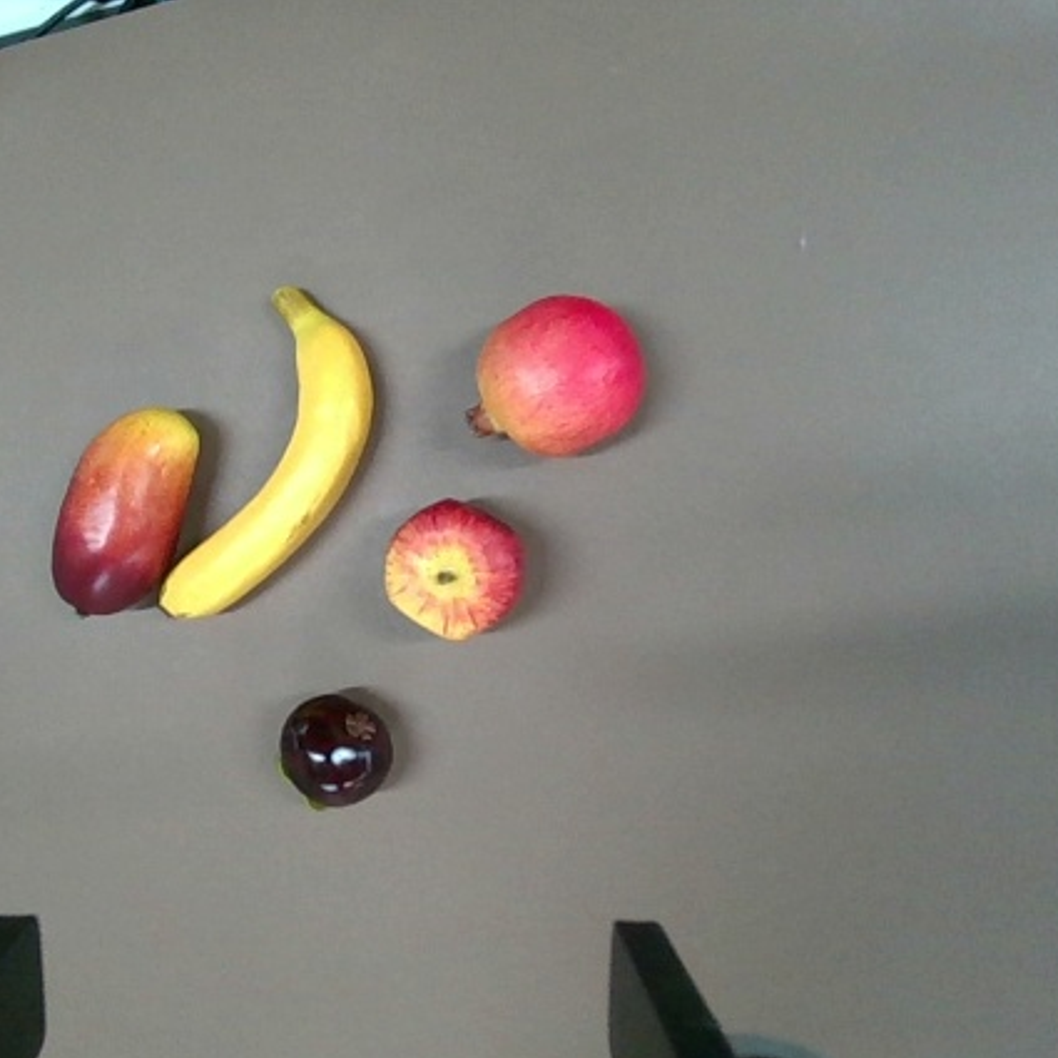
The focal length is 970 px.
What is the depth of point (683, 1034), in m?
0.12
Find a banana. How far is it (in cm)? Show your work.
Location: (255, 543)
Endpoints: (229, 608), (338, 322)
Span in pixels = sqrt((338 - 229)^2 + (608 - 322)^2) = 306 px
Actual span ≈ 16.4 cm
Distance = focal length * actual span / span in pixels = 970 * 16.4 / 306 = 52.0 cm
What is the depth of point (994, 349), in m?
0.46
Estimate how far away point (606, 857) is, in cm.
53.2
